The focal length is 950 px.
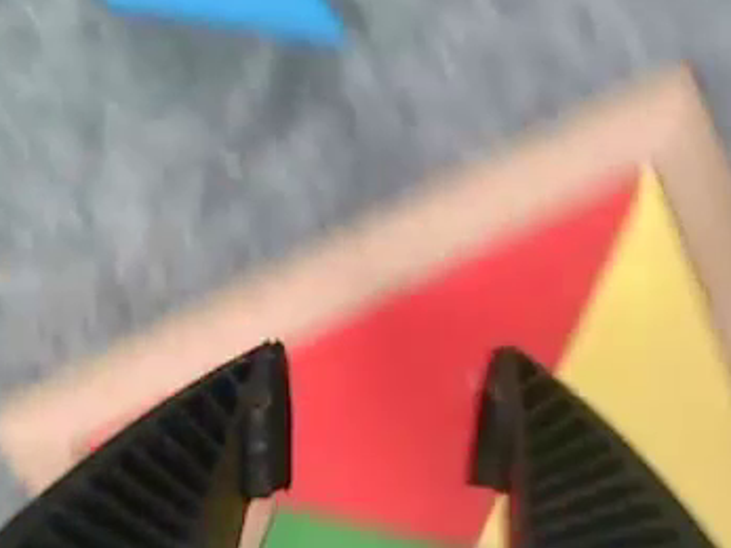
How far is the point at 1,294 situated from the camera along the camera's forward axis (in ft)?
0.52

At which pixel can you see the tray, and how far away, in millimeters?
(365, 256), 154 millimeters

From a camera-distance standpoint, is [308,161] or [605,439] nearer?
[605,439]

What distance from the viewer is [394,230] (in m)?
0.15

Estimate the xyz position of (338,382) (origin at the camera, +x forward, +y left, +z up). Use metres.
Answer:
(0.161, 0.005, -0.018)

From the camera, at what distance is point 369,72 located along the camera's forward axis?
0.15m

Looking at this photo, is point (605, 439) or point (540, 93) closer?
point (605, 439)

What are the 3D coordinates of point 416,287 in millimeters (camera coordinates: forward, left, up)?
(156, -8, -2)

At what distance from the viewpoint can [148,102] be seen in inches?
5.75

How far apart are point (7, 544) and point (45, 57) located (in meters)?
0.08

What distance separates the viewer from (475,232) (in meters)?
0.15

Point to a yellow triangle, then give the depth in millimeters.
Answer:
(660, 357), 164 millimeters

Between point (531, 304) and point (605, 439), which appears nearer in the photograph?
point (605, 439)

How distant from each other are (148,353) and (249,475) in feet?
0.15

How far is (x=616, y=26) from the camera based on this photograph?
146 mm

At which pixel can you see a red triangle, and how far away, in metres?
[407, 378], 0.162 metres

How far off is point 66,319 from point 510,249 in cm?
7.5

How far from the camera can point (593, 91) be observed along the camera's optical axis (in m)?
0.15

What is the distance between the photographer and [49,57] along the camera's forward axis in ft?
0.47
